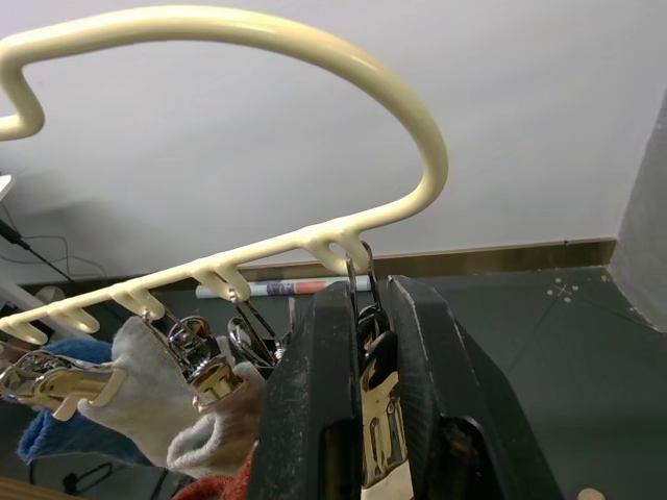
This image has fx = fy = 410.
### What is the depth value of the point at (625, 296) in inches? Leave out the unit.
38

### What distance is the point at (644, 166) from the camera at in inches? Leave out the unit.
32

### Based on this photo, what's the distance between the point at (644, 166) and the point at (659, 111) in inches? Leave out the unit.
4

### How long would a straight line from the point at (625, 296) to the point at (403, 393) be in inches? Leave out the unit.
45

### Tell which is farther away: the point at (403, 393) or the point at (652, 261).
point at (652, 261)

